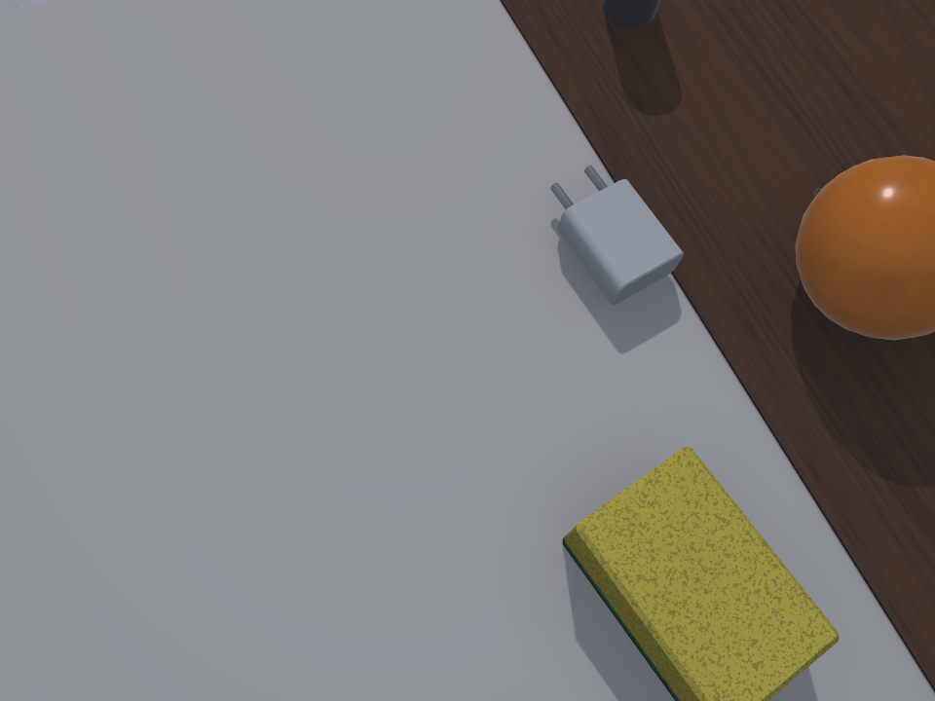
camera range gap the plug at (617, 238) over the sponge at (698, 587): 0.064 m
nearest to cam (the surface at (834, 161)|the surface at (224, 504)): the surface at (224, 504)
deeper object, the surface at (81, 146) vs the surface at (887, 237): the surface at (81, 146)
